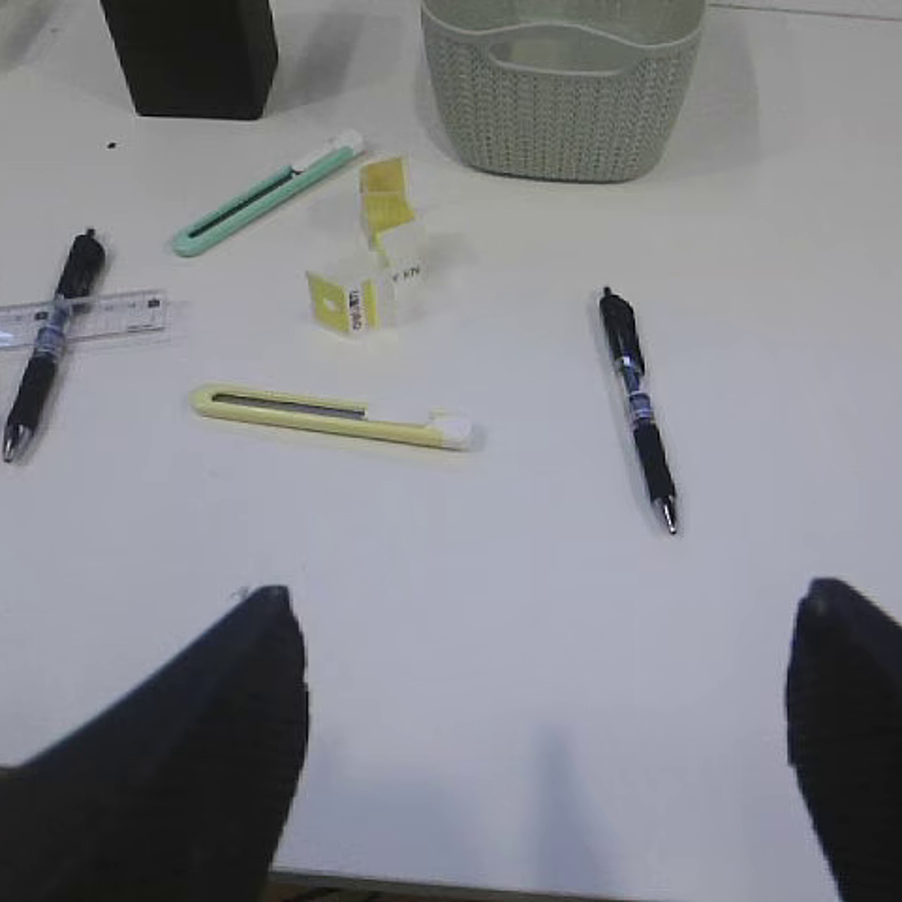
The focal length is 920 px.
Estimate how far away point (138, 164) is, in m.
0.53
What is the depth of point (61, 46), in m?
0.60
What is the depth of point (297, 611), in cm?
36.0
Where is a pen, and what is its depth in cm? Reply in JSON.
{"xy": [617, 311], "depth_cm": 45.9}
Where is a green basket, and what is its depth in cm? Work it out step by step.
Location: (555, 89)
Endpoints: (435, 91), (684, 91)
Apparent span = 684 - 435 = 249 px
Real span ~ 13.4 cm
Depth = focal length * real span / apparent span = 920 * 13.4 / 249 = 49.5 cm
